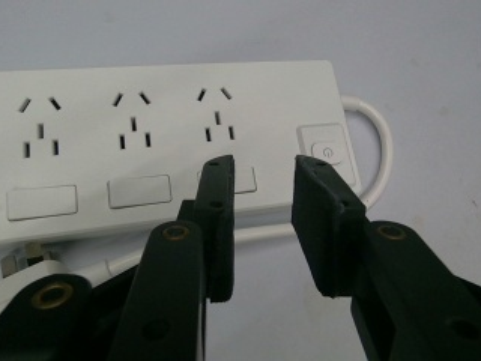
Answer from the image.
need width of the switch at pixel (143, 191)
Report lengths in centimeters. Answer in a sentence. The switch at pixel (143, 191) is approximately 1.3 centimeters in width.
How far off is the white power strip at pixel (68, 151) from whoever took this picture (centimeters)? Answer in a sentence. The z-distance from the camera to the white power strip at pixel (68, 151) is 15.7 centimeters.
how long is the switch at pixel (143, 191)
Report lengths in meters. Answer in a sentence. Physically, the switch at pixel (143, 191) is about 0.029 meters in length.
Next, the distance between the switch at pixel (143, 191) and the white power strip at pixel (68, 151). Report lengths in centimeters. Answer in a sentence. A string stretched from the switch at pixel (143, 191) to the white power strip at pixel (68, 151) would measure 4.1 centimeters.
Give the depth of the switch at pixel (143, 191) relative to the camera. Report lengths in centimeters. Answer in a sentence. The estimated depth of the switch at pixel (143, 191) from the camera is 15.8 centimeters.
